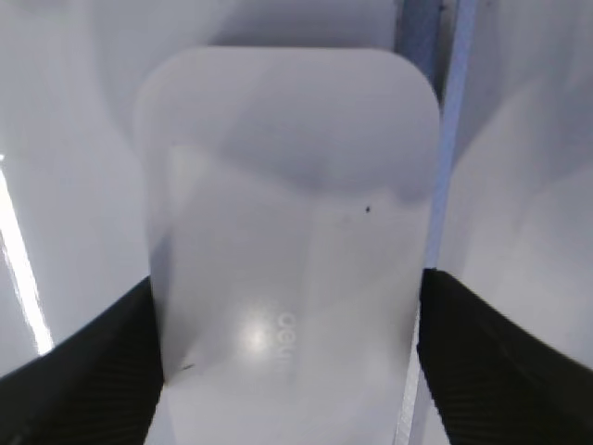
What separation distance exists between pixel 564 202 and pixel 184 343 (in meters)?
0.117

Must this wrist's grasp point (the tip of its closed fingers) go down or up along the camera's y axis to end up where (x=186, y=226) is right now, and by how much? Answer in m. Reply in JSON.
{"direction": "up", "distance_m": 0.021}

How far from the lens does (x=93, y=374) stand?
0.250ft

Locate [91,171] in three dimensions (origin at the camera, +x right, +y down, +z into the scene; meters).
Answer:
(-0.057, -0.009, 0.126)

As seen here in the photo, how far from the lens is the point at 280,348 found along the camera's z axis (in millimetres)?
109

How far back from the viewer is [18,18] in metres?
0.108

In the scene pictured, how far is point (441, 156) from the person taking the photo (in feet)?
0.429

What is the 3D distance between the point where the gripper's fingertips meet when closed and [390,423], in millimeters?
42

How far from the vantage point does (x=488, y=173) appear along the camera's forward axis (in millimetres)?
134

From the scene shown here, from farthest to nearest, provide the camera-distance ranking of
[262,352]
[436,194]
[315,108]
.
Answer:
[436,194] → [262,352] → [315,108]

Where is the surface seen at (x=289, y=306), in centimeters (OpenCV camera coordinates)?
(-0.2, 2.3, 10.5)

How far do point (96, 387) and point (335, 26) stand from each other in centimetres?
9.2

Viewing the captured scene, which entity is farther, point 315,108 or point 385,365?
point 385,365

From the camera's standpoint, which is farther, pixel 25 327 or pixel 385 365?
pixel 25 327

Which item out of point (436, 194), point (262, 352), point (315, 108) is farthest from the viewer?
point (436, 194)

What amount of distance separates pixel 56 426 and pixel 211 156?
0.052 metres

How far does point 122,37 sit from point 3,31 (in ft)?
0.093

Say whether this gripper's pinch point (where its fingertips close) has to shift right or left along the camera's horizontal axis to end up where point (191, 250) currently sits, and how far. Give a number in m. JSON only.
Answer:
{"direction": "left", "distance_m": 0.022}

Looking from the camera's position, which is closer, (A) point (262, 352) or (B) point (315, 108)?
(B) point (315, 108)

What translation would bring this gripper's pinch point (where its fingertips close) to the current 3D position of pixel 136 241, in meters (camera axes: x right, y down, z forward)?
(-0.047, -0.015, 0.015)

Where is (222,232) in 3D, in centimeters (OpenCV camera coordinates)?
(-1.6, 0.6, 9.8)

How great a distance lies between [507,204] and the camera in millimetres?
139

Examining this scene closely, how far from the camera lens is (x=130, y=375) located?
9.2cm

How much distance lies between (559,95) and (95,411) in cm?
13.2

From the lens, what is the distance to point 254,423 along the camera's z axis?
0.118m

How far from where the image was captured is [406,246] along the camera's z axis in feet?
0.334
